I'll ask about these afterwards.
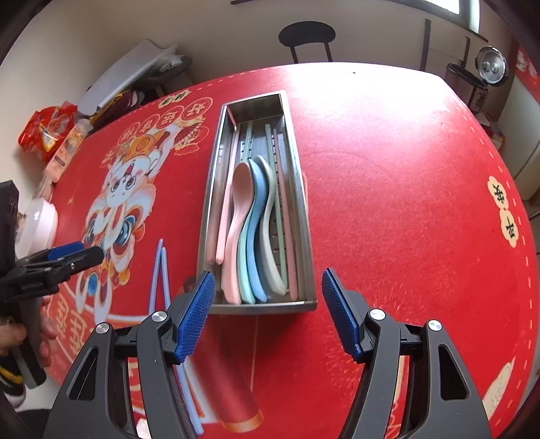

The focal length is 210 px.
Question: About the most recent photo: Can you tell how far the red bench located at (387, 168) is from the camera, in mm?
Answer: Roughly 213 millimetres.

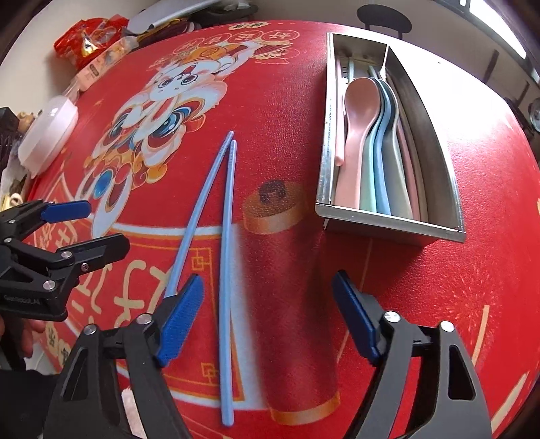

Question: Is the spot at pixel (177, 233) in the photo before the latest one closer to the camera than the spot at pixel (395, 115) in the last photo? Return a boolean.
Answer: False

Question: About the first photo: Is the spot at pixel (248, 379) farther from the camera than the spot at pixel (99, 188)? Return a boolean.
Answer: False

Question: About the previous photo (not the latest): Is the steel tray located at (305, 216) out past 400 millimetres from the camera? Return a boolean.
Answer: False

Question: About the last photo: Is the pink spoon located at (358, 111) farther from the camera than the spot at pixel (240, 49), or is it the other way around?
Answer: The spot at pixel (240, 49).

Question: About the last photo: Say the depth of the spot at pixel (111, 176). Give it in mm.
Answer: Roughly 190 millimetres.

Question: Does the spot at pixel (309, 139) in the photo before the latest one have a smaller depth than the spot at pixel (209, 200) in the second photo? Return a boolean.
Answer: False

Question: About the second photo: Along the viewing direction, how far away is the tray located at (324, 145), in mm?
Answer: Roughly 110 millimetres.

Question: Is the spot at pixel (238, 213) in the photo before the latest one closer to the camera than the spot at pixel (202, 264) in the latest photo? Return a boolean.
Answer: False

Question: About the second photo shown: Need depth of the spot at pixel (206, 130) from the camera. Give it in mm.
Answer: Roughly 186 millimetres.

